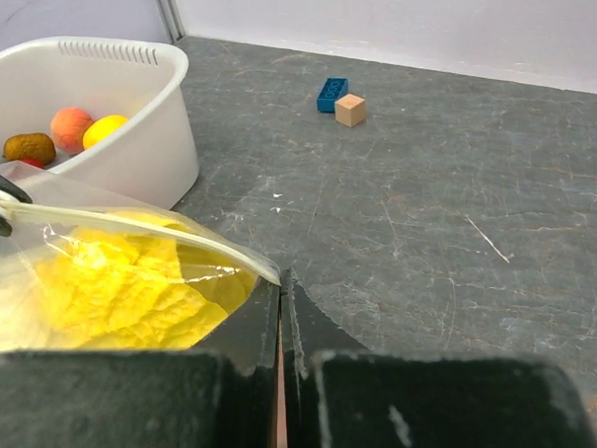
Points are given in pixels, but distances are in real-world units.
Can you measure pixel column 579, row 90 to pixel column 437, row 349? 45.7 centimeters
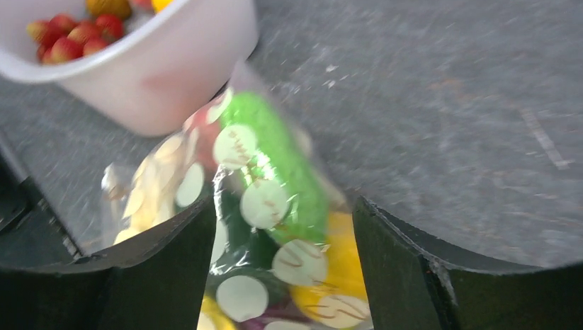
Can you measure pixel column 214, row 129 to pixel column 151, row 62? 12.8 centimeters
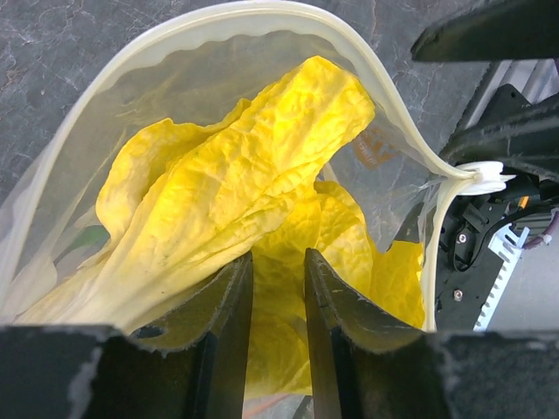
Can you measure pixel column 388, row 195 to pixel column 100, row 63? 26.9 centimeters
